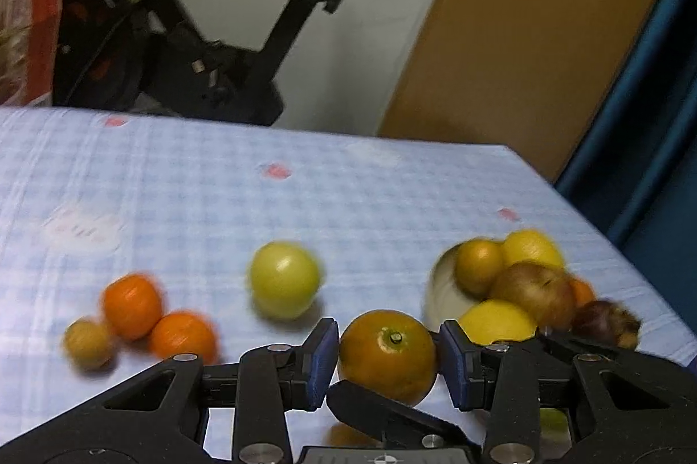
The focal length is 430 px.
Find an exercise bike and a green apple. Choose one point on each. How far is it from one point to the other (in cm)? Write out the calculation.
Exercise bike: at (187, 54), depth ≈ 85.5 cm
Green apple: at (283, 279), depth ≈ 22.6 cm
Gap across the image ≈ 59.6 cm
Depth gap = 85.5 - 22.6 = 62.9 cm
Distance = √(gap across the image² + depth gap²) = √(59.6² + 62.9²) = 86.7 cm
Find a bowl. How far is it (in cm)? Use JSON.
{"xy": [443, 292], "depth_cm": 30.1}
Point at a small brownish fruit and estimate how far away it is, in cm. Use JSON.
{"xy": [87, 343], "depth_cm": 16.0}
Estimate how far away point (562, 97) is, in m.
0.639
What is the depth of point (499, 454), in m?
0.057
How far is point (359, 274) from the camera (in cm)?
30.5
